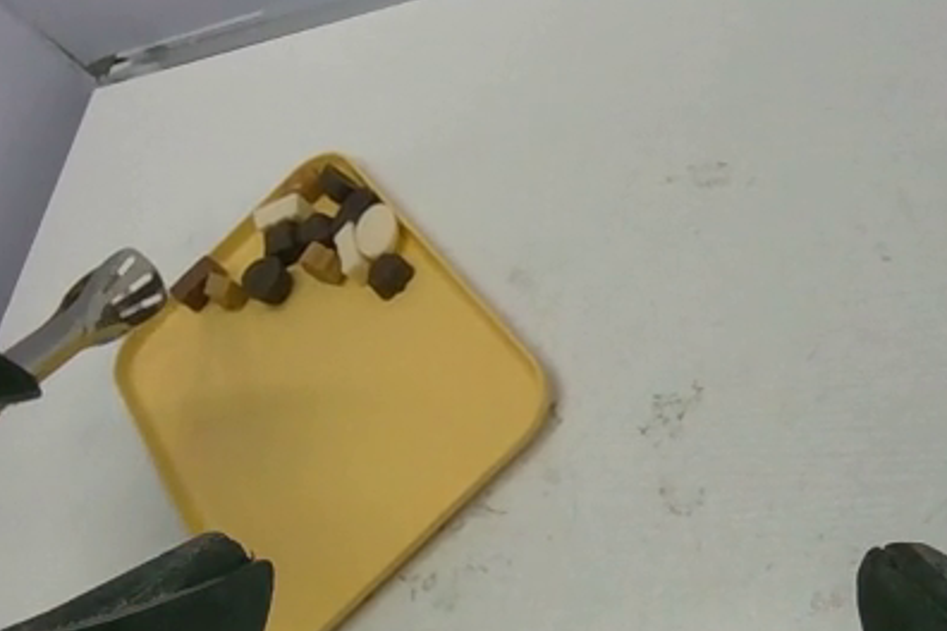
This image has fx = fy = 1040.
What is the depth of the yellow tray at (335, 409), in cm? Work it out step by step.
Actual span ≈ 22.2 cm
Edge pixels: (187, 522), (460, 282)
Span in pixels = sqrt((460 - 187)^2 + (522 - 282)^2) = 363 px
Distance from the camera = focal length * actual span / span in pixels = 1040 * 22.2 / 363 = 63.6 cm
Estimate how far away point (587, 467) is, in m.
0.53
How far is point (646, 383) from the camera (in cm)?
53.3
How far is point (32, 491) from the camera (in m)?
0.72
